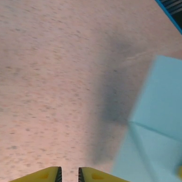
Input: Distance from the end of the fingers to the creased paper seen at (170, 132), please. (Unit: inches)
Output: 7.1
